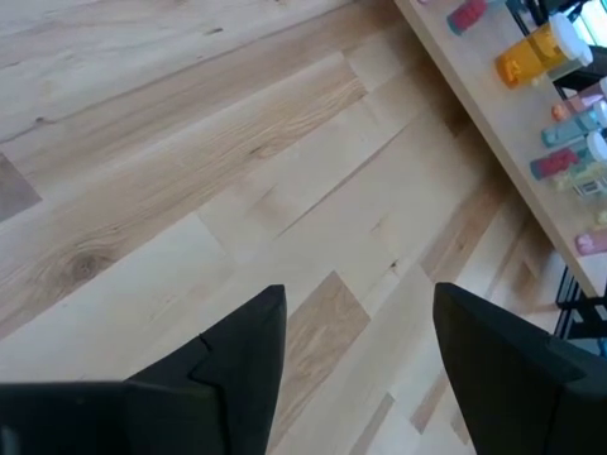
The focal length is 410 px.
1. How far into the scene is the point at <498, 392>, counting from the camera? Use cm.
7.2 cm
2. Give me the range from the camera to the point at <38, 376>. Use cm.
18.2 cm
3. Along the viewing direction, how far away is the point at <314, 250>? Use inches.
11.1 in
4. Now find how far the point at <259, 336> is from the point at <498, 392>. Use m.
0.045 m
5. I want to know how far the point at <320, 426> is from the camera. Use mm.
248 mm
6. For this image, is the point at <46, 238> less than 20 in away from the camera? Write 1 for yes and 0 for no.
1
